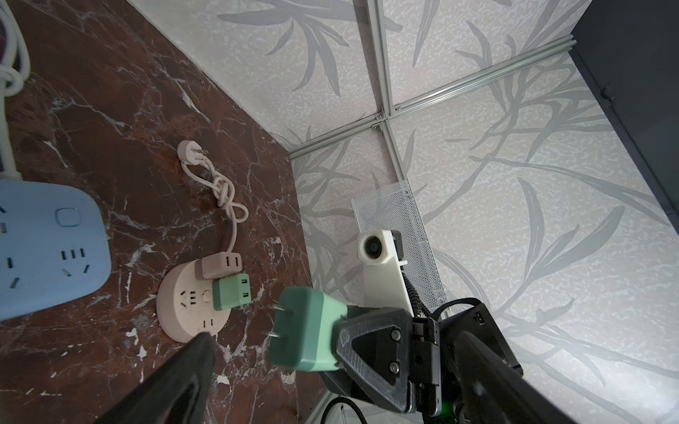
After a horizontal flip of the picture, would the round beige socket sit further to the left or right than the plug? Right
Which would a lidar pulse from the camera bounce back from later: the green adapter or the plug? The green adapter
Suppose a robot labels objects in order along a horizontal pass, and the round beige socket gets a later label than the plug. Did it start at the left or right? Right
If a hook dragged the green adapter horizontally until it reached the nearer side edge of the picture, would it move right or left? Left
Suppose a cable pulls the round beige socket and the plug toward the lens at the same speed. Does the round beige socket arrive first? No
